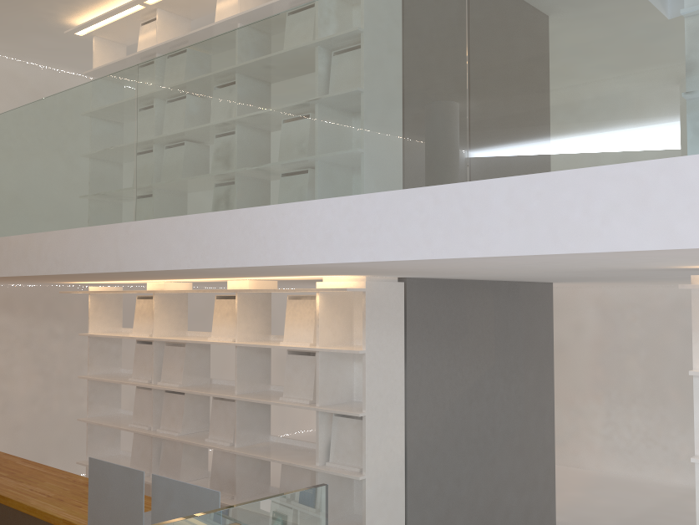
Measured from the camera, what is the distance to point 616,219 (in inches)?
73.6

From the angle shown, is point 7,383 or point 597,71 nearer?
point 597,71

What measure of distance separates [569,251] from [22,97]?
6.23m

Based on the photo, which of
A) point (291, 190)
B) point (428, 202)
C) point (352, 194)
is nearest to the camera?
point (428, 202)

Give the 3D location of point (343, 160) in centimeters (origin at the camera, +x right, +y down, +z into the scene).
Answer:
(-2, -36, 263)

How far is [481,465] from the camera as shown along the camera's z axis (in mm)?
4787

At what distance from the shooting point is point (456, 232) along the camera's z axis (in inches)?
85.9

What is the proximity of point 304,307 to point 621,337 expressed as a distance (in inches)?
161

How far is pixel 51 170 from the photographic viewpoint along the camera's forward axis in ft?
13.2

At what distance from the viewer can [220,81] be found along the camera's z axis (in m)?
3.10

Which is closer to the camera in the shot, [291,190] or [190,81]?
[291,190]

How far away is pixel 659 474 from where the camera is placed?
273 inches

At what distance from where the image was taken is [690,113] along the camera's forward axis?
187cm

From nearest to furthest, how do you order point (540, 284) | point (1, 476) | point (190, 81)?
point (190, 81)
point (1, 476)
point (540, 284)

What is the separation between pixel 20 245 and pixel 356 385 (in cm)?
202

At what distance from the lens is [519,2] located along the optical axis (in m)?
2.19

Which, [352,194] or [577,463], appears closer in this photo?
[352,194]

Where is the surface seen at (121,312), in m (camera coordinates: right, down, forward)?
(-1.86, 0.41, 6.05)

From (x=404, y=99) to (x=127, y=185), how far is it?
1.64m

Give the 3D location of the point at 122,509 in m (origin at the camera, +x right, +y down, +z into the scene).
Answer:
(-1.03, 1.12, 3.35)

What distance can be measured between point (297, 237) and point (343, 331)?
1793 mm

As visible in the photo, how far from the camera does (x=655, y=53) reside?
193 cm

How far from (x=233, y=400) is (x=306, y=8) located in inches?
118
